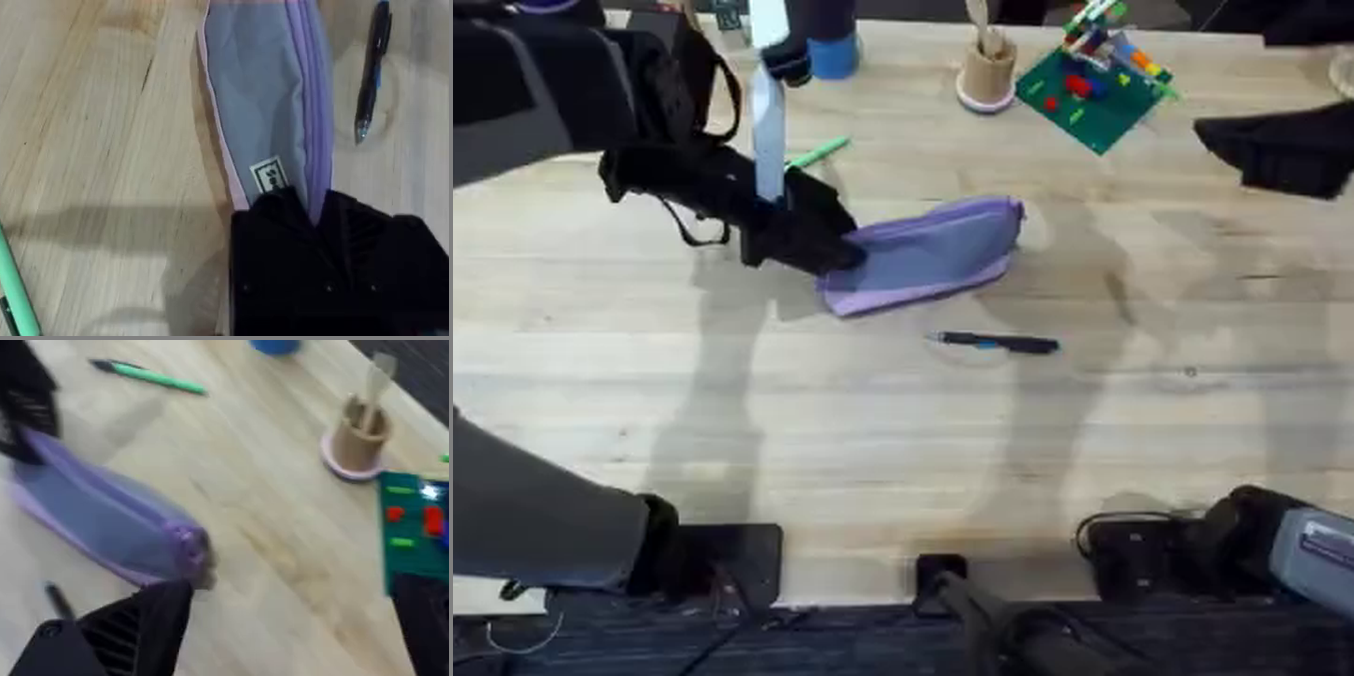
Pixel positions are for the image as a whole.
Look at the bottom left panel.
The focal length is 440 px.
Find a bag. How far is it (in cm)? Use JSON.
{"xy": [112, 514], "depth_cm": 38.2}
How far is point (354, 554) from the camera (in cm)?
49.3
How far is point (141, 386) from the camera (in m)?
0.550
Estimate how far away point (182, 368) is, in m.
0.570
